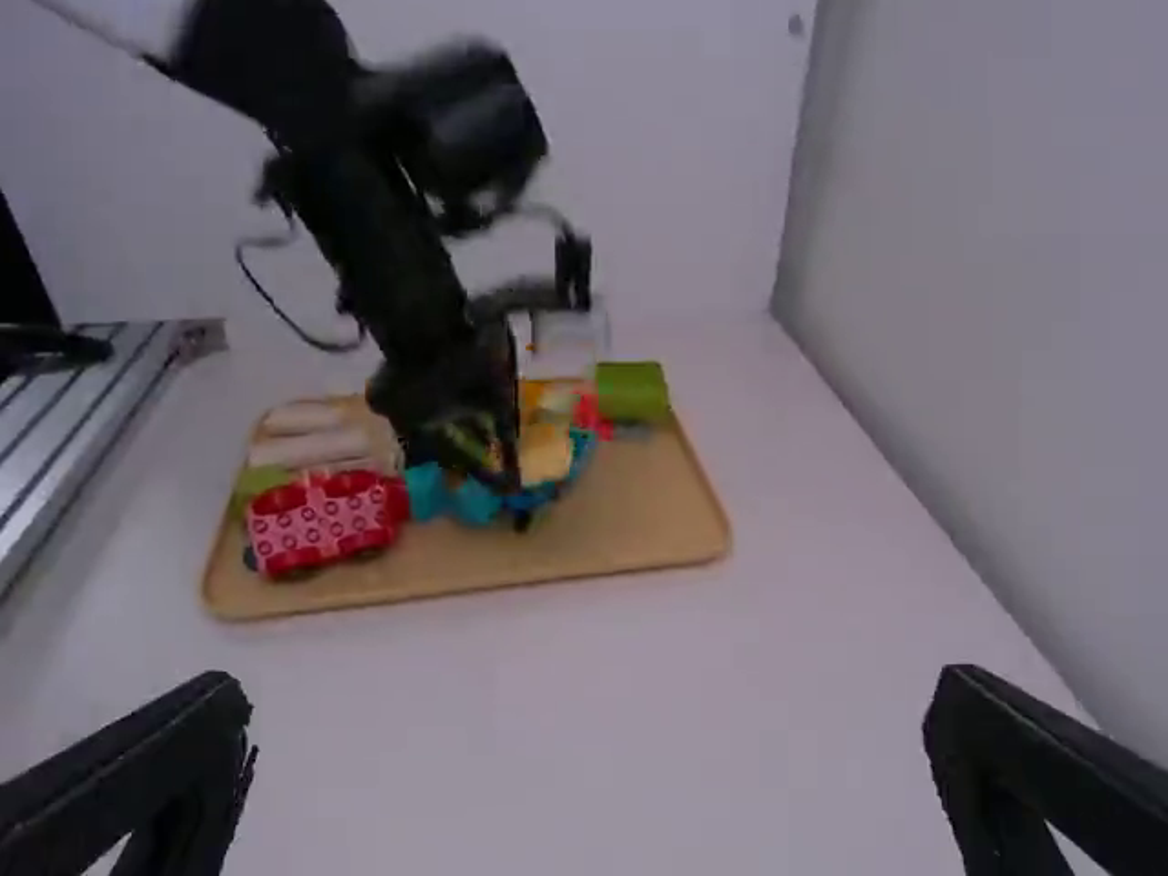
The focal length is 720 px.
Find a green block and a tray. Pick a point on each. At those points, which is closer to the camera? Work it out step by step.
Green block: pixel (630, 387), depth ≈ 63.9 cm
Tray: pixel (643, 510), depth ≈ 56.6 cm
Compare the depths: 56.6 < 63.9
Closer to the camera: tray
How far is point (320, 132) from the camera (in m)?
0.31
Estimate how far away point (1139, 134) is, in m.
0.39
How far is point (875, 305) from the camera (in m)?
0.67
